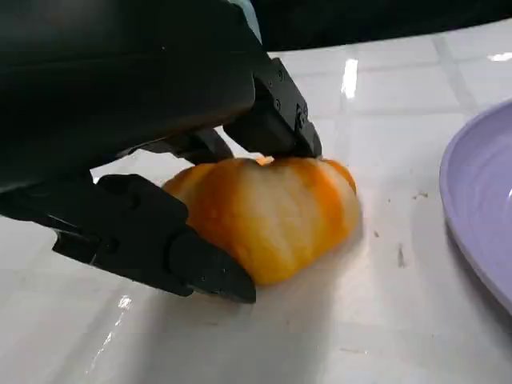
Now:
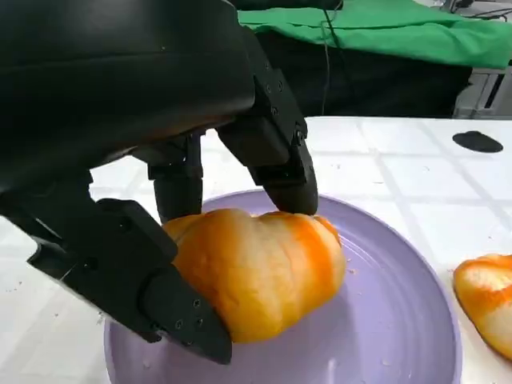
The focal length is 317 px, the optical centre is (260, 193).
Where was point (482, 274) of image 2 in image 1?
out of view
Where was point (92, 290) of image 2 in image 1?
on the gripper
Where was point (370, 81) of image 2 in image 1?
out of view
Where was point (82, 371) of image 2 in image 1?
[422, 340]
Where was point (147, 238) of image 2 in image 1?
on the gripper
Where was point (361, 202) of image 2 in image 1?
out of view
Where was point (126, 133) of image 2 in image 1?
on the gripper
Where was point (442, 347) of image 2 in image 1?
out of view
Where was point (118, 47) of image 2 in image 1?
on the gripper
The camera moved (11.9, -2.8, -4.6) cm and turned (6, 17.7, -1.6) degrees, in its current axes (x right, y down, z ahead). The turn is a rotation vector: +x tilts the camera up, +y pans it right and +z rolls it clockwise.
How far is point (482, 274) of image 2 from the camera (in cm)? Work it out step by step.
Same point in image 1: out of view, so can't triangulate
Estimated depth ≈ 19.5 cm
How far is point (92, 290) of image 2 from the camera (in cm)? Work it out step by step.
Same point in image 1: it moves with the camera, so can't triangulate
Estimated depth ≈ 7.7 cm
